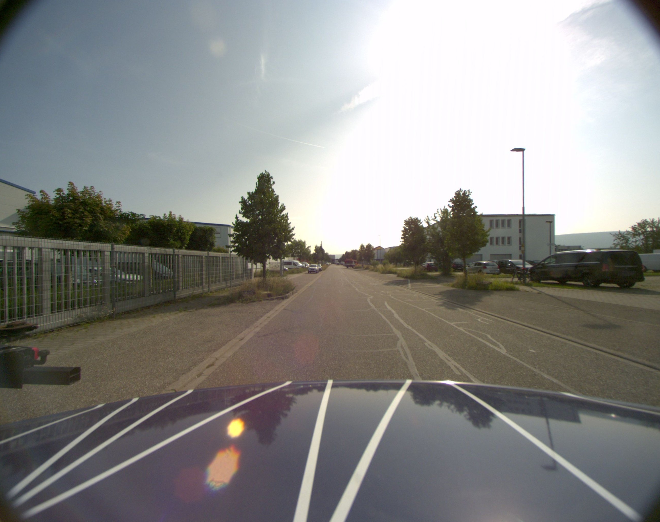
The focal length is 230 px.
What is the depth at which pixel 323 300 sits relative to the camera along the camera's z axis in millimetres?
10453

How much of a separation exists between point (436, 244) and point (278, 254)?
1904 centimetres

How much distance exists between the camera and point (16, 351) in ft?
6.07

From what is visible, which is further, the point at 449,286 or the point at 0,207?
the point at 0,207

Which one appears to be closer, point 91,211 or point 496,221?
point 91,211

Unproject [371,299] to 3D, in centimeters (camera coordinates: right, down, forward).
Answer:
(190, 175, 1061)

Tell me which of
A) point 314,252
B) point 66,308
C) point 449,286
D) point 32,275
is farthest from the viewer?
point 314,252

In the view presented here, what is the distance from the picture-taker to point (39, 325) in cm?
502

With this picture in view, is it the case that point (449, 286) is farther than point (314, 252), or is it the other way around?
point (314, 252)

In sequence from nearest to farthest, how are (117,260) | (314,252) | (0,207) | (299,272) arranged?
(117,260)
(0,207)
(299,272)
(314,252)

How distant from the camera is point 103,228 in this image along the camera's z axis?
7400mm

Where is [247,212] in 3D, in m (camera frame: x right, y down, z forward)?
(-3.91, -2.30, 11.12)

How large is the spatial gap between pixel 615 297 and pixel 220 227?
39.2 metres

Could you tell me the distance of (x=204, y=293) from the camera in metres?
11.4

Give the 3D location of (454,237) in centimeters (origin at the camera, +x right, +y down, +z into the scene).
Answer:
(742, -136, 1385)

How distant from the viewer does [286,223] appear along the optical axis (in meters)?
11.1

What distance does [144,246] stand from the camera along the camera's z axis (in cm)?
1021

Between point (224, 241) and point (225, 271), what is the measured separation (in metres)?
24.5

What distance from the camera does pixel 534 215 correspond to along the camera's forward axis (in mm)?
41012

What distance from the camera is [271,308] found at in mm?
8879

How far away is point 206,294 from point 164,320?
487 centimetres

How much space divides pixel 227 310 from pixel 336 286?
936 centimetres

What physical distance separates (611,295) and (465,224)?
674 centimetres
